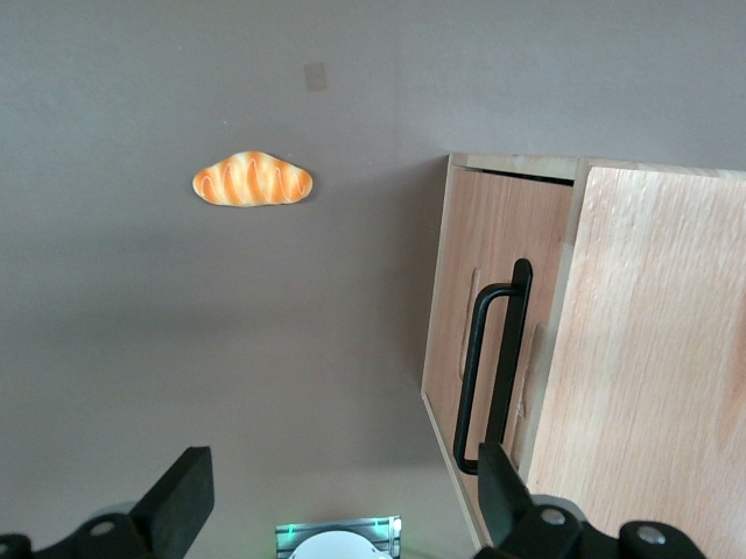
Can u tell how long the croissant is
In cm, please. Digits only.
13.5
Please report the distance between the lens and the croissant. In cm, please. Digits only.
51.6
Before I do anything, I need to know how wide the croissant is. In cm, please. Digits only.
6.1
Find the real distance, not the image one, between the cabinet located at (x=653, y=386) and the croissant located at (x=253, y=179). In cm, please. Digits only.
43.4
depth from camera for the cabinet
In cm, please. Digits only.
29.8
